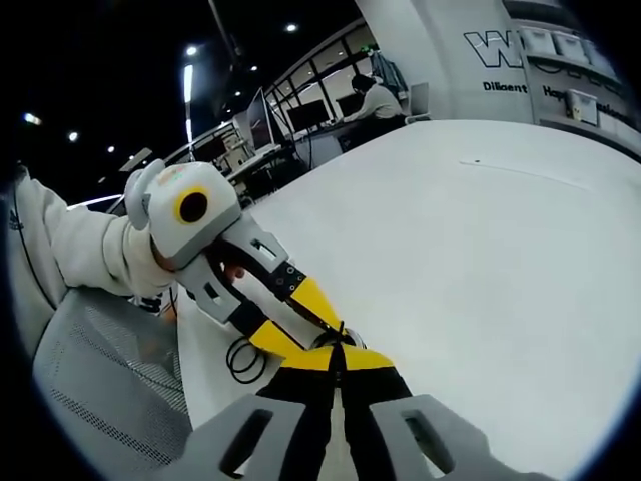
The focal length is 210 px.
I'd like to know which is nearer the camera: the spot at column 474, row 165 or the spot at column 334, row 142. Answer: The spot at column 474, row 165 sits closer.
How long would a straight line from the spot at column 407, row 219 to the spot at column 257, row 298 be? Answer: 21.2 cm
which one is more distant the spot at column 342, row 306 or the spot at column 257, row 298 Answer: That's the spot at column 257, row 298.
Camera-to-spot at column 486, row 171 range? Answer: It's about 28.3 cm away.
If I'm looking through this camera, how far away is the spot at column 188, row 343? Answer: Estimated at 21.9 cm.
